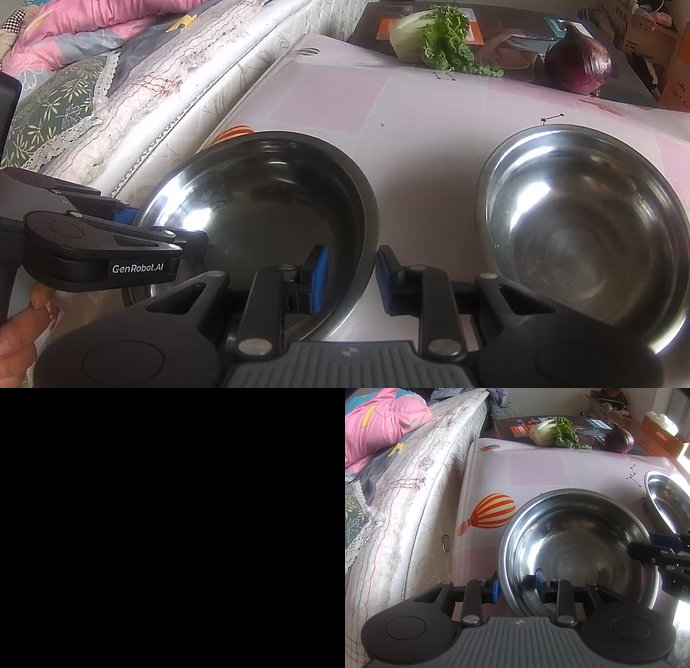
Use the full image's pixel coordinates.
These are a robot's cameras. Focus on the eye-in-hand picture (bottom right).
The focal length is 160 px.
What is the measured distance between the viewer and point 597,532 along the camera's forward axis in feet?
0.57

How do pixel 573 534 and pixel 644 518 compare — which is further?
pixel 644 518

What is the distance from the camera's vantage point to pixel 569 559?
16.7 cm

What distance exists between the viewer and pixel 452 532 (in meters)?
0.39

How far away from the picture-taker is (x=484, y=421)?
2.924 ft

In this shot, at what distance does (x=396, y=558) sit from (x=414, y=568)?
0.07m

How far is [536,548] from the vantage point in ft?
0.54

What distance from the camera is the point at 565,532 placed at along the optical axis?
17.6 cm

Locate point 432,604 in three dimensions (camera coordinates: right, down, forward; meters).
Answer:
(-0.042, 0.034, 0.065)

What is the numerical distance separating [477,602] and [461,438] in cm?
56.1

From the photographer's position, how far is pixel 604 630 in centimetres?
4.9

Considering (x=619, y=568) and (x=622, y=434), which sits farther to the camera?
(x=622, y=434)

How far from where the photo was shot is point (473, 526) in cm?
21.9

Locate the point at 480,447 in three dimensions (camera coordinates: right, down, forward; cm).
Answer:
(-9.8, -22.4, 35.6)

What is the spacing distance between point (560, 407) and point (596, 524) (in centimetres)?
166.4

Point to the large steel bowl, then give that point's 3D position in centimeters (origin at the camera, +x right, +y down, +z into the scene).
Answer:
[578,551], at (6.6, 1.8, 17.1)

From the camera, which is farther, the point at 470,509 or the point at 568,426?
the point at 568,426

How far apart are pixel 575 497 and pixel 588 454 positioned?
201mm
